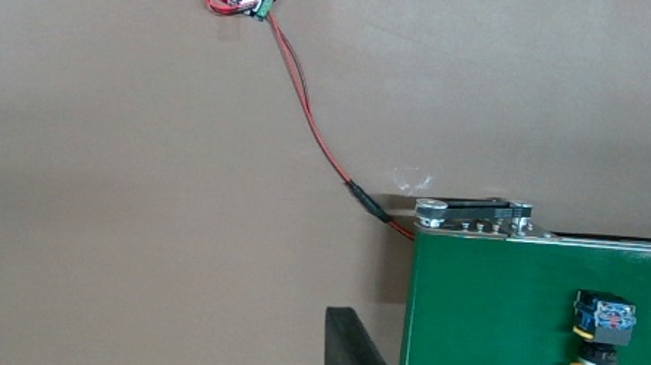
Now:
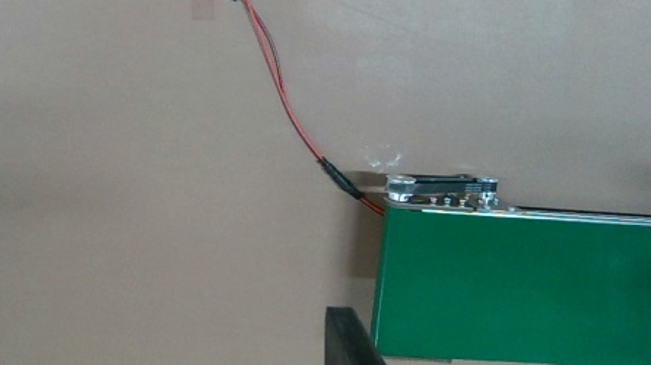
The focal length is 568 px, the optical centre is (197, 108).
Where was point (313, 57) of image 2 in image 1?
[340, 78]
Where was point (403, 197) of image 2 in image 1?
[434, 223]
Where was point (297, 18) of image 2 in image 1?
[324, 38]
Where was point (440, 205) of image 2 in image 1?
[472, 230]
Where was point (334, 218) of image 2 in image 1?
[362, 241]
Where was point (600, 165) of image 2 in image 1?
[639, 189]
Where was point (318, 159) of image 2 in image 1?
[345, 181]
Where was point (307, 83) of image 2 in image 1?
[334, 104]
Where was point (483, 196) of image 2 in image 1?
[517, 221]
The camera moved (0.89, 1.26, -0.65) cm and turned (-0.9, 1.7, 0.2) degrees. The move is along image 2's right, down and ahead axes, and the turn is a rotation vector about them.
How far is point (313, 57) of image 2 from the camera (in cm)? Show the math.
Same point in image 1: (340, 78)
Lens distortion: small
Corrected for the turn = (340, 78) rotated by (0.9, -1.7, -0.2) degrees = (322, 69)
Parallax in y = 69 - 57 = 12 px
Pixels from centre = 69 - 108 = -39 px
Depth = (focal length * move down - pixels from centre * move ahead) / parallax = (568 * 1.26 - (-39) * (-0.65)) / 12 = (715.68 - 25.35) / 12 = 690.33 / 12 = 57.5 cm
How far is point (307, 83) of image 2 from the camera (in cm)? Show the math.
Same point in image 1: (334, 104)
Lens distortion: small
Corrected for the turn = (334, 104) rotated by (0.9, -1.7, -0.2) degrees = (316, 95)
Parallax in y = 95 - 83 = 12 px
Pixels from centre = 95 - 108 = -13 px
Depth = (focal length * move down - pixels from centre * move ahead) / parallax = (568 * 1.26 - (-13) * (-0.65)) / 12 = (715.68 - 8.45) / 12 = 707.23 / 12 = 58.9 cm
